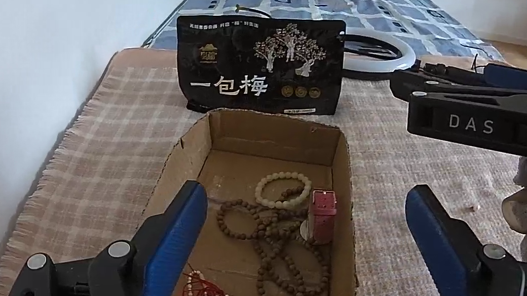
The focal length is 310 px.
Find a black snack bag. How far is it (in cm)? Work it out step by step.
Location: (247, 62)
Opposite edges: (178, 62), (342, 66)
Size in the image = sqrt((342 - 178)^2 + (66 - 62)^2) = 164 px
Actual size ≈ 23.3 cm
Distance = focal length * actual size / size in the image = 310 * 23.3 / 164 = 44.0 cm
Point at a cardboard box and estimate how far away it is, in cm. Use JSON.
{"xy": [230, 149], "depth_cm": 38.2}
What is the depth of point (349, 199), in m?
0.275
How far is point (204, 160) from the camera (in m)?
0.365
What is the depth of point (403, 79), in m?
0.190
